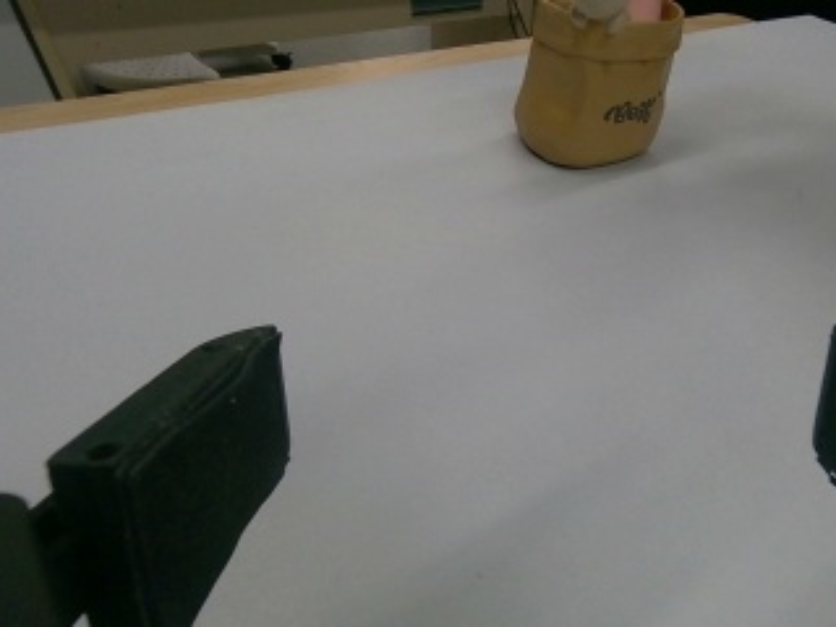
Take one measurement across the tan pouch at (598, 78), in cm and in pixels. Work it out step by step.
Real size ≈ 7.5 cm
Endpoints: (530, 63), (665, 93)
Size in pixels = √((665 - 530)² + (93 - 63)²) = 138 px
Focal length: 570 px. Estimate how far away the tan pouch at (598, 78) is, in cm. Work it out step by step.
Distance from the camera = focal length · real size / size in pixels = 570 · 7.5 / 138 = 31.0 cm
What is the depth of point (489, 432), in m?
0.184
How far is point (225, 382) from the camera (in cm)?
7.3
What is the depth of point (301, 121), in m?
0.346
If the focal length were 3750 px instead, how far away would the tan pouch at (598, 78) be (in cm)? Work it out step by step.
Distance from the camera = focal length · real size / size in pixels = 3750 · 7.5 / 138 = 203.8 cm
